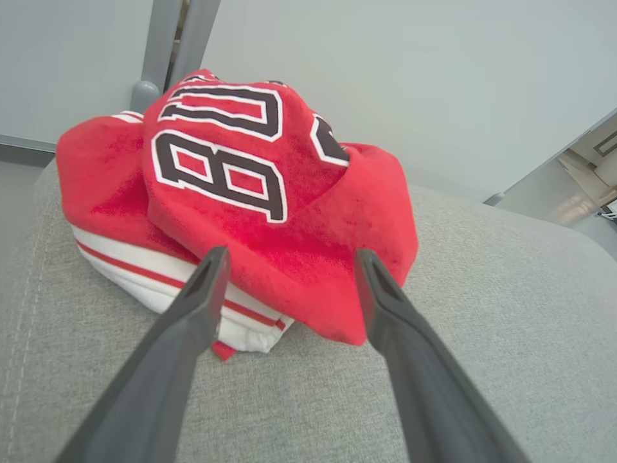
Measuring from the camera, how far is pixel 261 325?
0.540 ft

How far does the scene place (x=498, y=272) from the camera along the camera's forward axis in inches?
14.84

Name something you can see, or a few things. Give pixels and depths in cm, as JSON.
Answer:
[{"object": "jersey", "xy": [229, 180], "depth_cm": 14.5}, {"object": "seat", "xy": [479, 334], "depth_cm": 28.4}]

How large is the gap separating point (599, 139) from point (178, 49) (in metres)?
5.082

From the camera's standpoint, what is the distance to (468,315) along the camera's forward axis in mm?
294

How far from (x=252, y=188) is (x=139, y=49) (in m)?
0.432

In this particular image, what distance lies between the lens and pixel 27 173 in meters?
0.508

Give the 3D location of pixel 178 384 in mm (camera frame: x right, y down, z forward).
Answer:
(-29, 34, 67)

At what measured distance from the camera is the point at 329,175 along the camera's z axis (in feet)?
0.503

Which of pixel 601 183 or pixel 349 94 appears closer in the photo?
pixel 349 94

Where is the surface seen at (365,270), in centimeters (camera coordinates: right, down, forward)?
(1.7, 1.2, 10.0)

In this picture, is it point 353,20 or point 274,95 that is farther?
point 353,20

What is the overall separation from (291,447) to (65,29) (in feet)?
1.777

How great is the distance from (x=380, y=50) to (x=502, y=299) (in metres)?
0.434

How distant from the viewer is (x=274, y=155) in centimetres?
15.2

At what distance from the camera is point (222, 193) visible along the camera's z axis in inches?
5.60

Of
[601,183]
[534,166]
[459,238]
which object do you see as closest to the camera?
[459,238]

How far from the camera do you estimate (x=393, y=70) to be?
0.580 metres
